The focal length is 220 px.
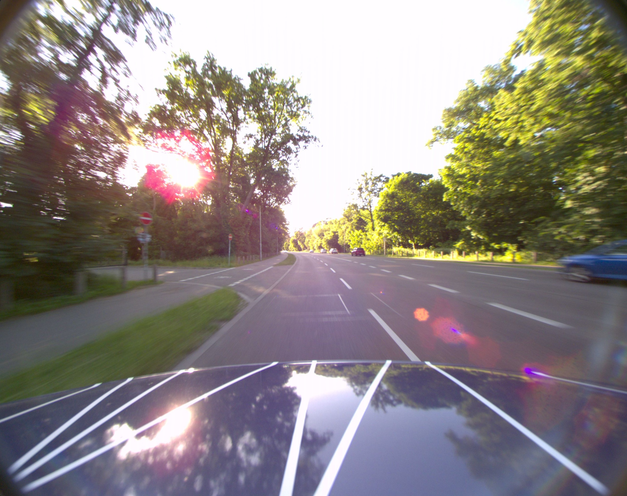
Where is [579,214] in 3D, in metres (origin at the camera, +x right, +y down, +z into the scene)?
(15.64, -2.09, 12.99)

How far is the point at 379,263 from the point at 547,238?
36.8 feet

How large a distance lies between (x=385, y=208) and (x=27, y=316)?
34234mm

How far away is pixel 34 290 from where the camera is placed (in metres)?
6.30

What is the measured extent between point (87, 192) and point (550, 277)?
17.8 meters

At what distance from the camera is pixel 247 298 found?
7763 millimetres

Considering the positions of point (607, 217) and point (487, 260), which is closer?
point (607, 217)

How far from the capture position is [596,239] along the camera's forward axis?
1226cm

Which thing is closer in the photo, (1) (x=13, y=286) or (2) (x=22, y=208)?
(1) (x=13, y=286)

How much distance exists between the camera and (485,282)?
877cm

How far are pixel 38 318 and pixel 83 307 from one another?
1.10 metres

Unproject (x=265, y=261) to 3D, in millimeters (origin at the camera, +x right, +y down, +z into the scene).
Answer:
(-6739, 1502, 29972)

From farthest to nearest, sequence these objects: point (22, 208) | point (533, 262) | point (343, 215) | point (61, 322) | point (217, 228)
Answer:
point (343, 215), point (217, 228), point (533, 262), point (22, 208), point (61, 322)

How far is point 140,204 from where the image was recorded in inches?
480

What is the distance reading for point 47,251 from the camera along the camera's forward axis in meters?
6.12

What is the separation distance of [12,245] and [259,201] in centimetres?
2527

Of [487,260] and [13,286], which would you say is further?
[487,260]

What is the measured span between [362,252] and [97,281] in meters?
31.9

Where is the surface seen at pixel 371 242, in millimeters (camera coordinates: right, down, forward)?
(14229, -1992, 55421)

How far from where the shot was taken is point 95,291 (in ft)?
27.1

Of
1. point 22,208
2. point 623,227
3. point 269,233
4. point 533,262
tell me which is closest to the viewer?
point 22,208

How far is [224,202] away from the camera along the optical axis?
89.2ft

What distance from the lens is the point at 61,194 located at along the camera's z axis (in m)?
6.85
